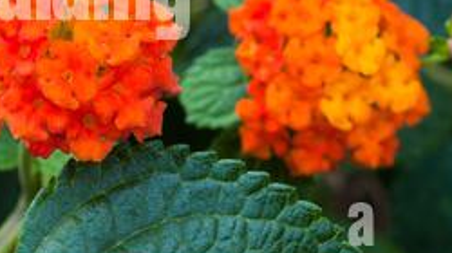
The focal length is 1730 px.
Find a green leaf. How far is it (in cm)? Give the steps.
Position in the image: (174, 214)
Opposite edges: (29, 210), (340, 228)
Size in the image = √((340 − 29)² + (228 − 210)²) = 312 px
Actual size ≈ 4.5 cm
Depth = focal length × actual size ÷ size in the image = 1730 × 4.5 ÷ 312 = 25.0 cm
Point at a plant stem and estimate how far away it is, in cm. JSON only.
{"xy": [13, 219], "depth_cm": 28.3}
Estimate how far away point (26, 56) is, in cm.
24.4
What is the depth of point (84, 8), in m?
0.24
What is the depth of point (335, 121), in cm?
26.6
